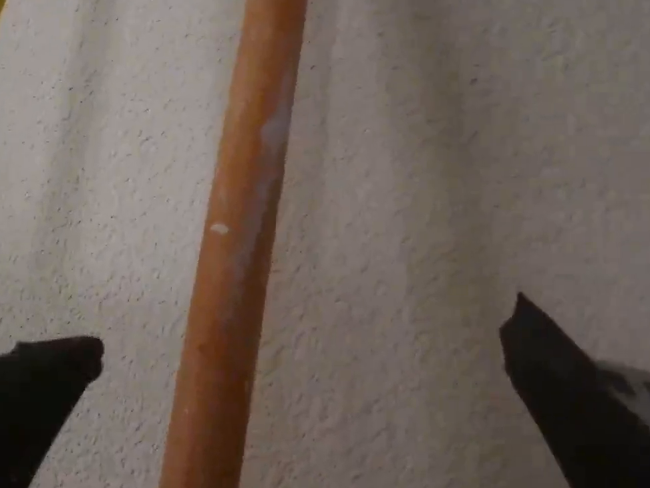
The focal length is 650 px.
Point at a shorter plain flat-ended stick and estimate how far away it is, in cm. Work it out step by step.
Location: (222, 342)
Opposite edges: (197, 263), (268, 273)
Size in the image = sqrt((268 - 197)^2 + (273 - 263)^2) = 72 px
Physical size: about 2.3 cm
Depth = focal length * physical size / size in the image = 650 * 2.3 / 72 = 20.8 cm
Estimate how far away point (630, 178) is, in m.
0.251
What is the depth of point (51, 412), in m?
0.099
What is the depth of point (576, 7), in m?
0.270
